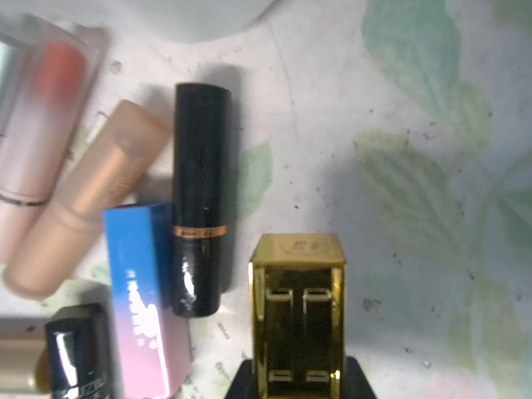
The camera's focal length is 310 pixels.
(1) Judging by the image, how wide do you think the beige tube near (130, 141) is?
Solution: about 0.8 inches
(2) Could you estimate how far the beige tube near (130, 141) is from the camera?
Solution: about 4.6 inches
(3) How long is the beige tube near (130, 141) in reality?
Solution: about 3.5 inches
